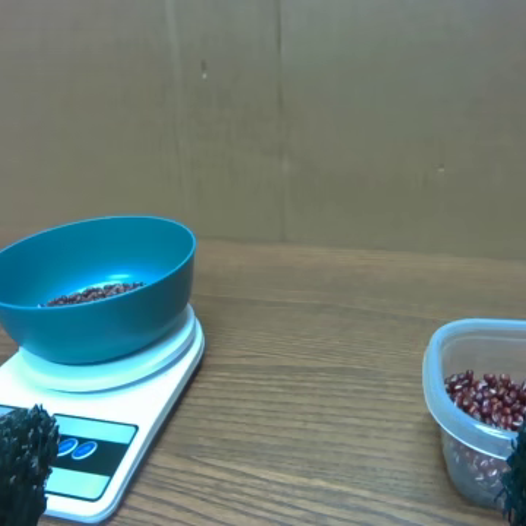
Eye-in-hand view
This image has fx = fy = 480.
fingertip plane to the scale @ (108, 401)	19.7 centimeters
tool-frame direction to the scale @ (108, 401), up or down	Down
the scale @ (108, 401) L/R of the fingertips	Left
